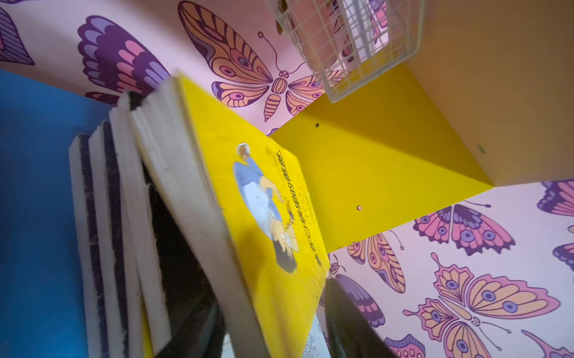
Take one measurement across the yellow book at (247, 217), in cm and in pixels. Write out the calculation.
Real size: about 14.5 cm
Opposite edges: (180, 77), (306, 340)
Size in the image = sqrt((306 - 180)^2 + (340 - 77)^2) = 292 px
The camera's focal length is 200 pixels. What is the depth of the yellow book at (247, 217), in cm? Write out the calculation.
Depth = focal length * real size / size in the image = 200 * 14.5 / 292 = 9.9 cm
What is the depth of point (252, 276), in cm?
8.7
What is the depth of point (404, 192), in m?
0.242
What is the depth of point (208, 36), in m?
0.289
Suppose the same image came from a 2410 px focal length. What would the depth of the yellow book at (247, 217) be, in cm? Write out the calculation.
Depth = focal length * real size / size in the image = 2410 * 14.5 / 292 = 119.7 cm
